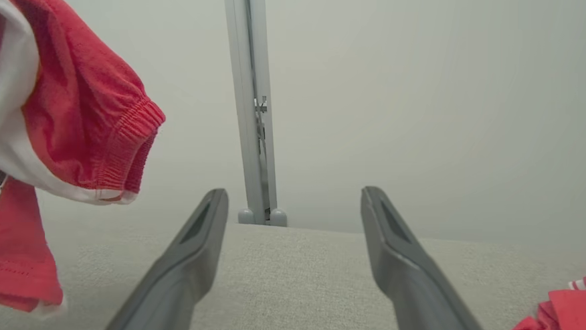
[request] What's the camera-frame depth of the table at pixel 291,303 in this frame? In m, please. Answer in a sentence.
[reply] The table at pixel 291,303 sits 0.305 meters from the camera.
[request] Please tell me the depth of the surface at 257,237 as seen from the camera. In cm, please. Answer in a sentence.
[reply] Seen from the camera, the surface at 257,237 lies at a depth of 43.1 centimeters.
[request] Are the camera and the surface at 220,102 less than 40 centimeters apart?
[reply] no
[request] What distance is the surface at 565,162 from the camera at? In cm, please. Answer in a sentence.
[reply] In camera coordinates, the surface at 565,162 has a depth of 57.5 centimeters.
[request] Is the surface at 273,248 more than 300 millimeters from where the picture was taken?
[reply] yes
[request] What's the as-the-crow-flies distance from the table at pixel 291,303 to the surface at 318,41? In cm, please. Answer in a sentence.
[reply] The segment joining the table at pixel 291,303 and the surface at 318,41 has a length of 47.3 centimeters.
